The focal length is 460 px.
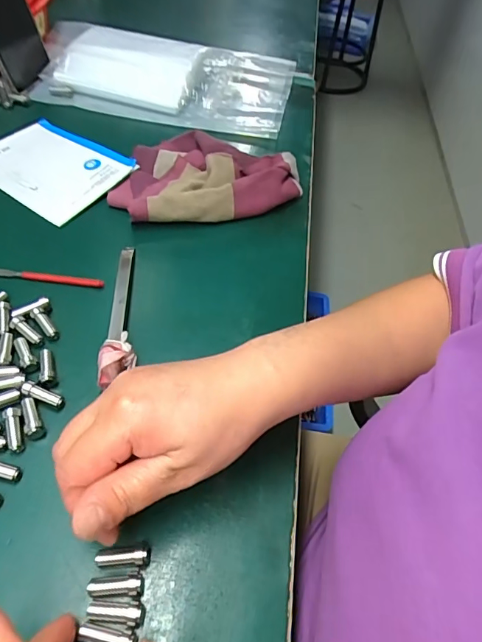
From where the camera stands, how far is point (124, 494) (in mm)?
207

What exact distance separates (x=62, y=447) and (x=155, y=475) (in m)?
0.05

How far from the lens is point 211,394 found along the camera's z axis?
0.748 feet

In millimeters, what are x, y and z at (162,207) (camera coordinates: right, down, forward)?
(-68, -99, 402)

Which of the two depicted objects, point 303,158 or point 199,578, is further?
point 303,158

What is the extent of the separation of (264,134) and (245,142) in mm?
27

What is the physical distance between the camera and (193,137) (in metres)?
0.47

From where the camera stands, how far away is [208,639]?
228mm

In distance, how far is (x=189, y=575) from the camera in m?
0.25

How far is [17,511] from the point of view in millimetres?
258

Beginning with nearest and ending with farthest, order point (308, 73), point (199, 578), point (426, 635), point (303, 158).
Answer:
point (426, 635)
point (199, 578)
point (303, 158)
point (308, 73)

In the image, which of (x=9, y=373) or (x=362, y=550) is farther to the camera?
(x=9, y=373)

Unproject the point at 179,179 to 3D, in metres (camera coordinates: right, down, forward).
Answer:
(-0.058, -0.135, 0.437)

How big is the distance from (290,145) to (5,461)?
425 mm

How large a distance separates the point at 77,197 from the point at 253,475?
0.988ft

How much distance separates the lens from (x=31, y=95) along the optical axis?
1.803ft

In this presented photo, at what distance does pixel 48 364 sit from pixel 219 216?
7.69 inches

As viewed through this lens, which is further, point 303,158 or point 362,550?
point 303,158

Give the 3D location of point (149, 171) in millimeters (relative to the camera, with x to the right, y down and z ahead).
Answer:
(-90, -149, 456)

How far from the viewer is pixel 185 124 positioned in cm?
53.0

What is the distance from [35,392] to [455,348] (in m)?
0.25

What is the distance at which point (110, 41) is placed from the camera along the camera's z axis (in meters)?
0.55

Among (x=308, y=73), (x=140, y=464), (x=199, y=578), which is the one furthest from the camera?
(x=308, y=73)
